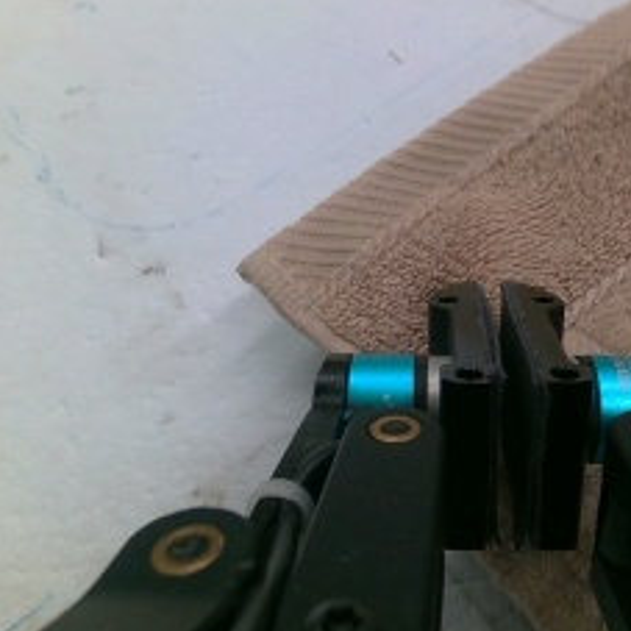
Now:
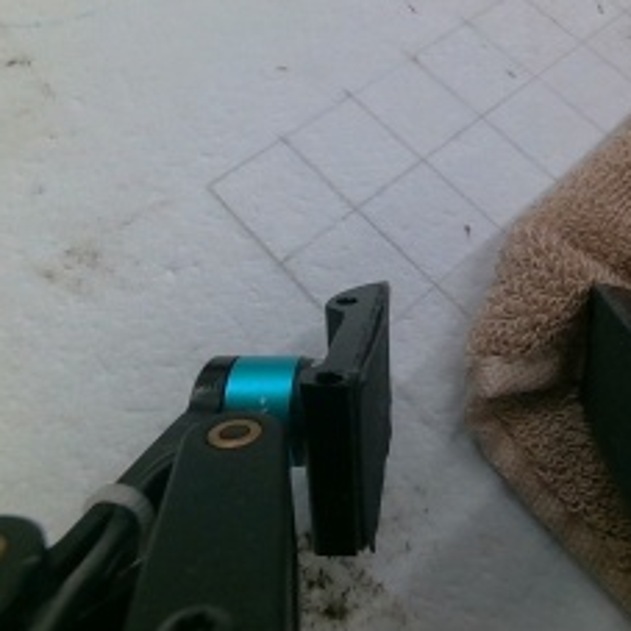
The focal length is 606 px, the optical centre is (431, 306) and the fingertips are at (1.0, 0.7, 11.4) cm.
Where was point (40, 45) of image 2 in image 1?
[173, 249]
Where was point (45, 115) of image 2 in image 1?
[176, 330]
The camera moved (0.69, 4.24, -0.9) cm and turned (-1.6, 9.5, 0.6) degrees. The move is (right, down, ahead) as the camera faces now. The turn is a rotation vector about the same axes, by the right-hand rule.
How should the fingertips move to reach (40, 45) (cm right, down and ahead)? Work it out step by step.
In image 1: (173, 249)
Lens distortion: small
With the camera's turn undone = (173, 249) rotated by (1.6, -9.5, -0.6) degrees = (42, 229)
Parallax in y = 229 - 45 = 184 px
Pixels from centre = 229 - 306 = -77 px
Depth = (focal length * move down - pixels from centre * move ahead) / parallax = (606 * 4.24 - (-77) * (-0.9)) / 184 = (2569.44 - 69.3) / 184 = 2500.14 / 184 = 13.6 cm
Right of the camera = (x - centre x) * depth / focal length = (40 - 431) * 13.6 / 606 = -8.8 cm
Down from the camera = (y - centre y) * depth / focal length = (45 - 306) * 13.6 / 606 = -5.9 cm
Offset = (right, down, depth) - fingertips = (-8.8, -5.9, 13.6) - (1.0, 0.7, 11.4) = (-9.8, -6.6, 2.2) cm
Between the fingers? no
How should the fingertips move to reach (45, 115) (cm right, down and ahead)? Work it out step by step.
In image 1: (176, 330)
Lens distortion: small
With the camera's turn undone = (176, 330) rotated by (1.6, -9.5, -0.6) degrees = (48, 318)
Parallax in y = 318 - 115 = 203 px
Pixels from centre = 318 - 306 = 12 px
Depth = (focal length * move down - pixels from centre * move ahead) / parallax = (606 * 4.24 - 12 * (-0.9)) / 203 = (2569.44 - (-10.8)) / 203 = 2580.24 / 203 = 12.7 cm
Right of the camera = (x - centre x) * depth / focal length = (45 - 431) * 12.7 / 606 = -8.1 cm
Down from the camera = (y - centre y) * depth / focal length = (115 - 306) * 12.7 / 606 = -4.0 cm
Offset = (right, down, depth) - fingertips = (-8.1, -4.0, 12.7) - (1.0, 0.7, 11.4) = (-9.1, -4.7, 1.3) cm
Between the fingers? no
